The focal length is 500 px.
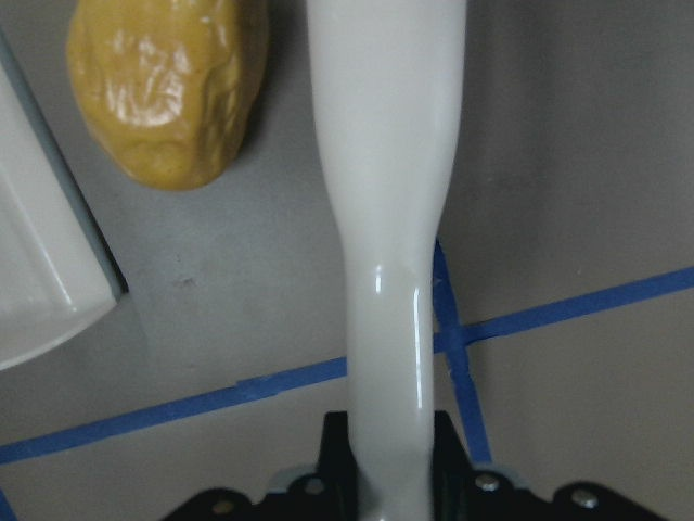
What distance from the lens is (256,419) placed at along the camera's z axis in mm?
239

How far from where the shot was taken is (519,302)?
0.23 m

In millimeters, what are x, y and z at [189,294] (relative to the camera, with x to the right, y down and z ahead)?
(-73, 17, 222)

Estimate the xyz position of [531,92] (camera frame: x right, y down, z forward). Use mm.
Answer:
(72, -66, 203)

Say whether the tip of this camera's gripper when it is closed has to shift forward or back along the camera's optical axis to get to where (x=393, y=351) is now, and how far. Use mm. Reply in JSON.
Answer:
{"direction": "back", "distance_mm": 32}

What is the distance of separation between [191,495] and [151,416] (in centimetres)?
4.8

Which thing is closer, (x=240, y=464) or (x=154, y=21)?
(x=154, y=21)

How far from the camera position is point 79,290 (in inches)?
8.57

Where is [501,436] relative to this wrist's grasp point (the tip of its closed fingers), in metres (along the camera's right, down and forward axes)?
(0.061, 0.027, 0.084)

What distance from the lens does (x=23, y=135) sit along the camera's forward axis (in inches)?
7.90

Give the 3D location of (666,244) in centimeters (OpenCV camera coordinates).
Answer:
(13.8, -0.5, 22.0)

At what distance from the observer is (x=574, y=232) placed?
218mm

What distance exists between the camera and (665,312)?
0.23 metres

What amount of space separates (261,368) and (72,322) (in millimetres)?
85

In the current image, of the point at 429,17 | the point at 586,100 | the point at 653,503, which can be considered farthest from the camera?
the point at 653,503

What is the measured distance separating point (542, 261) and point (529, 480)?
0.372 ft

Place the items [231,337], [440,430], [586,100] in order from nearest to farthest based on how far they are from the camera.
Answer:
1. [440,430]
2. [586,100]
3. [231,337]

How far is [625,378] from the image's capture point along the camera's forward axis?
0.24 metres

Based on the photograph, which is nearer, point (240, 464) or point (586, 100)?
point (586, 100)

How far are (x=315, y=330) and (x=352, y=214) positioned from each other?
11.0 cm

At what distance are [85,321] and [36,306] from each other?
0.077ft

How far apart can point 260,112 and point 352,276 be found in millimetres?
103

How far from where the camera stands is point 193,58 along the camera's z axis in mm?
153

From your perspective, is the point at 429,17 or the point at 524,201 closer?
the point at 429,17

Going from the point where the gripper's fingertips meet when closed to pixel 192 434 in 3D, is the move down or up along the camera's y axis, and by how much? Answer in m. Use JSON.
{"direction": "down", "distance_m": 0.025}

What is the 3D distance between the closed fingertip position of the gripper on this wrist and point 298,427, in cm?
9.1

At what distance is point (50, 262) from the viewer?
21.4cm
